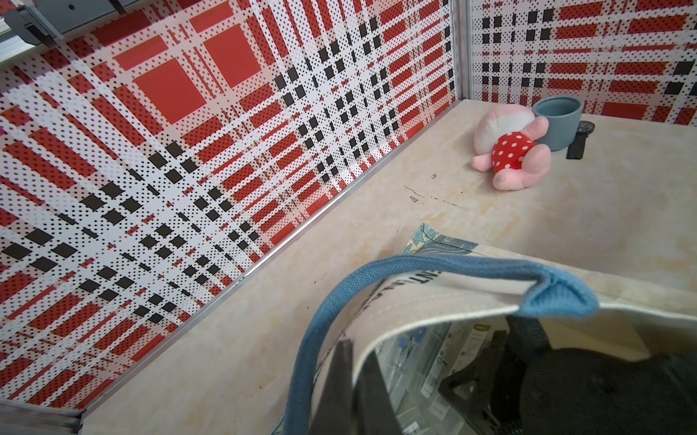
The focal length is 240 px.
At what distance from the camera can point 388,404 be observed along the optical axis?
0.07m

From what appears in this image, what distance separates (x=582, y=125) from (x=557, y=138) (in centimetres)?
7.7

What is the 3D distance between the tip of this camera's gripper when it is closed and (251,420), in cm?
38.0

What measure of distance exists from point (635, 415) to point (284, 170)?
0.57 meters

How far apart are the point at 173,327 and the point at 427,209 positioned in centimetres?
62.6

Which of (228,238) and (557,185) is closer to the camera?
(557,185)

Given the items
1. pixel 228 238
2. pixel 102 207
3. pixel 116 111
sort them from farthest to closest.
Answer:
1. pixel 228 238
2. pixel 102 207
3. pixel 116 111

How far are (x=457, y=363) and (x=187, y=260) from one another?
53.7 cm

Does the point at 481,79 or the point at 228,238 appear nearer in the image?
the point at 228,238

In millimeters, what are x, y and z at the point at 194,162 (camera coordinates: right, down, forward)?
(-293, -93, 457)

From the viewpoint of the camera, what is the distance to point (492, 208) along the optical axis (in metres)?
0.45

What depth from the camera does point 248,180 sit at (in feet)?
1.74

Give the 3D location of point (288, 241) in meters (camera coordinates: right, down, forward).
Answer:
(-0.156, 0.061, 0.606)

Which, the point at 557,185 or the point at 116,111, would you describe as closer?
the point at 116,111

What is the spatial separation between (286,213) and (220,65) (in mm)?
315

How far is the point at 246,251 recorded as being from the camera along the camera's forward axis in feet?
1.96

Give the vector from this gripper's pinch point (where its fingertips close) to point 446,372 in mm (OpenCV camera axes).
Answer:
(112, 123, 193)

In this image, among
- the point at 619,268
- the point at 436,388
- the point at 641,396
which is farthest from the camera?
the point at 619,268

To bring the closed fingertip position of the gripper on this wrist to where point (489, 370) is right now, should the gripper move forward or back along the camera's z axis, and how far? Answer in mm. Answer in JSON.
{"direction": "forward", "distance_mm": 97}

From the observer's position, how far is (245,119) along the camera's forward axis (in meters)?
0.48

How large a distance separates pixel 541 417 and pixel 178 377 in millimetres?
569

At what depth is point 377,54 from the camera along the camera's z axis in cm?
57.9

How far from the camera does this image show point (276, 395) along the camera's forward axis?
1.210 feet

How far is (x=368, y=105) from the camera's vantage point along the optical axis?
0.62 m

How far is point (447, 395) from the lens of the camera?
0.24 metres

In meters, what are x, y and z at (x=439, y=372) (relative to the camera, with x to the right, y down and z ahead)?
(0.105, 0.175, 0.291)

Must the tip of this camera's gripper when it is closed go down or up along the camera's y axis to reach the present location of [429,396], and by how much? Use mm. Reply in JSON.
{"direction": "down", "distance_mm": 146}
